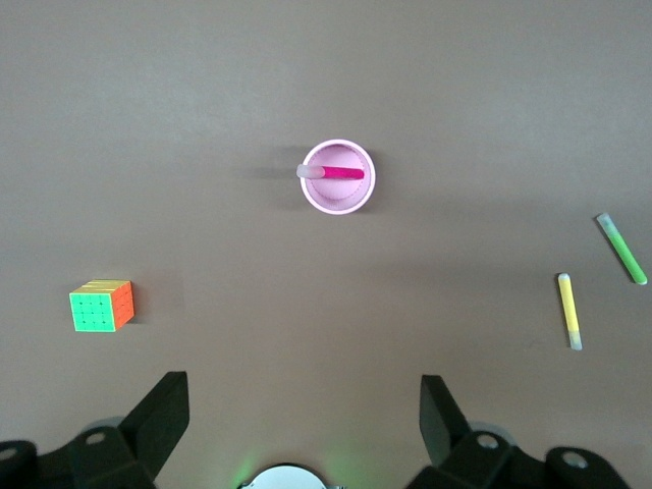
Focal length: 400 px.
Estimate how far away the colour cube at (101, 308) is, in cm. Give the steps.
True span ≈ 7.8 cm
Endpoints: (101, 280), (101, 331)
Apparent span = 331 - 280 = 51 px
Distance = focal length * true span / apparent span = 400 * 7.8 / 51 = 61.2 cm
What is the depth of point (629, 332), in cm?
63.1
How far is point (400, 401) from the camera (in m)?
0.663
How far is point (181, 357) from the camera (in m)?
0.644
